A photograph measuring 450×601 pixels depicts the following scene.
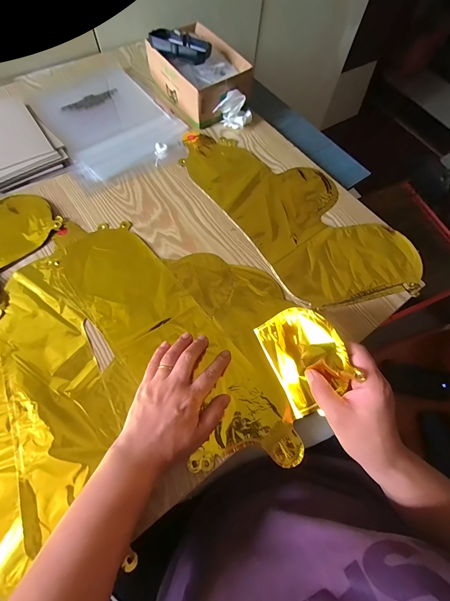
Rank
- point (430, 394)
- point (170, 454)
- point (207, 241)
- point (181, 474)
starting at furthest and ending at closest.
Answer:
point (430, 394) → point (207, 241) → point (181, 474) → point (170, 454)

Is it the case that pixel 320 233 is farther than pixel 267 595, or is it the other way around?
pixel 320 233

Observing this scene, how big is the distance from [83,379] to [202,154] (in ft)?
1.356

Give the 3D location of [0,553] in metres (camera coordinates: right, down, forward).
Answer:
(-0.217, 0.244, 0.264)

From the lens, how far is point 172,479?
0.299m

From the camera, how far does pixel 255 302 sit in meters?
0.388

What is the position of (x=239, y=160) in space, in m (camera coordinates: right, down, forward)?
(0.026, -0.254, 0.497)

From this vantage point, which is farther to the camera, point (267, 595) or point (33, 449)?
point (33, 449)

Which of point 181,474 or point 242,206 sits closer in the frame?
point 181,474

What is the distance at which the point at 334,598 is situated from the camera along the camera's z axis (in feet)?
0.605

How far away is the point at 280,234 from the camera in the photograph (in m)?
0.436

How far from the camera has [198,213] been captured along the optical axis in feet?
1.475

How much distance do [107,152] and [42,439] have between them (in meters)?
0.465

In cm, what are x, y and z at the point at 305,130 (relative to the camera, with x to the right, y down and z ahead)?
(16.8, -35.6, 57.2)

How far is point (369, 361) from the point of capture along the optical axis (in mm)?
266

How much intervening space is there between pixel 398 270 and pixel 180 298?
0.329 meters

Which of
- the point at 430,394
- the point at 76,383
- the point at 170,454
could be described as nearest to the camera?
the point at 170,454

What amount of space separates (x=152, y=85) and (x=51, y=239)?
41.7 centimetres

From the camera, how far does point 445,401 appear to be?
2.196ft

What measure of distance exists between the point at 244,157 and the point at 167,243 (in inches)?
9.01

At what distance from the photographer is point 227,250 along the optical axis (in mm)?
424

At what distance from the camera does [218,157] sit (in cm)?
49.2

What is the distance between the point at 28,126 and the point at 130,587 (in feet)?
2.511
